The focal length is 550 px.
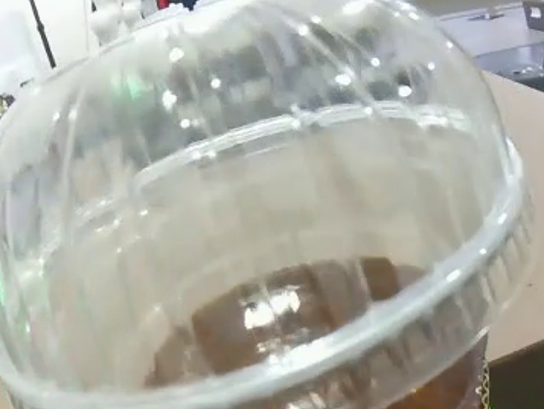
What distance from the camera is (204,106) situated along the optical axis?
0.077m

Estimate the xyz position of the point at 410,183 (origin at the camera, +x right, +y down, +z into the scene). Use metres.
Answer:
(0.019, -0.003, 0.074)

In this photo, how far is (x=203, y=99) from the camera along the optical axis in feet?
0.253

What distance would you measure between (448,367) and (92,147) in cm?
6.0

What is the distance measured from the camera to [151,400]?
0.066 meters

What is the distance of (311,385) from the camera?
0.206ft

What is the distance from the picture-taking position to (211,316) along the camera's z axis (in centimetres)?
7.2

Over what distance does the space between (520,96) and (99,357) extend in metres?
0.579

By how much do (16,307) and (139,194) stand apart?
0.026m

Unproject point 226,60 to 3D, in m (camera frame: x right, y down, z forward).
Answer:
(-0.007, -0.021, 0.078)

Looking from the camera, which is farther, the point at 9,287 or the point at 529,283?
the point at 529,283

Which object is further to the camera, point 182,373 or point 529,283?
point 529,283

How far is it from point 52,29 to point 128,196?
282.4 centimetres

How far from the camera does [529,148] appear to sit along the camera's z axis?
43.3 cm

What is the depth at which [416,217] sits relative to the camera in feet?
0.237

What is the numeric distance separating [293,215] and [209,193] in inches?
0.47

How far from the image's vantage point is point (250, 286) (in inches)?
2.85

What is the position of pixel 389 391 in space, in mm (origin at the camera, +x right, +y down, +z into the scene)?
(15, 23, 65)

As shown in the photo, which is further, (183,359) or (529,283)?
(529,283)

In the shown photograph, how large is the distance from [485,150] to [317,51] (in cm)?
2.8

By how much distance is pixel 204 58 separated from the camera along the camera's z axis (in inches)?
3.09
